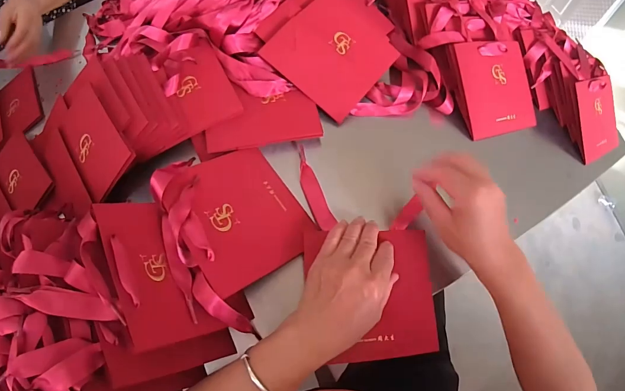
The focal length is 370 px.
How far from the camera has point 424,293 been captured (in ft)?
1.207

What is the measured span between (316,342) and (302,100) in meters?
0.283

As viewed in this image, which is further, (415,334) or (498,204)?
(415,334)

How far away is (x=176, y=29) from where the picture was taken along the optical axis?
443mm

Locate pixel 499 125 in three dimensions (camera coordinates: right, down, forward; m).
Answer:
(0.268, -0.103, 0.470)

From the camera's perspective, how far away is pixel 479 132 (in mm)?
464

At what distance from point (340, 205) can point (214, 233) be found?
17.3 cm

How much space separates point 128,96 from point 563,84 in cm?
63.6

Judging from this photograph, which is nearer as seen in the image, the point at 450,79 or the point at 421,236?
the point at 421,236

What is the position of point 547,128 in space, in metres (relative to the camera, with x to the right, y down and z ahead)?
(0.387, -0.116, 0.508)

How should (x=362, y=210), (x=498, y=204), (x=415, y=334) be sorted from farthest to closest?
(x=362, y=210) > (x=415, y=334) > (x=498, y=204)

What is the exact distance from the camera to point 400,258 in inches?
14.82

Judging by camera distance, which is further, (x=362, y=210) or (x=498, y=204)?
(x=362, y=210)

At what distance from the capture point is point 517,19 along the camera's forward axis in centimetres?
50.0

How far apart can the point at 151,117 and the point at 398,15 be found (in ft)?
1.284

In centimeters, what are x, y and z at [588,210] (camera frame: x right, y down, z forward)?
(132.4, 6.2, 138.7)

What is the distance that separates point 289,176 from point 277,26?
20.3 centimetres

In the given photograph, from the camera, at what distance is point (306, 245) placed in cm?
37.5

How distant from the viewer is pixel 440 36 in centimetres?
46.5

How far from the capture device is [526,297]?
29.1 centimetres

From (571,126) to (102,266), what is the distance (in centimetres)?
66.7

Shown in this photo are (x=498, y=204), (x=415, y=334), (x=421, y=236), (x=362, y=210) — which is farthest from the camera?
(x=362, y=210)

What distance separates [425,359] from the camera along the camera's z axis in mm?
526
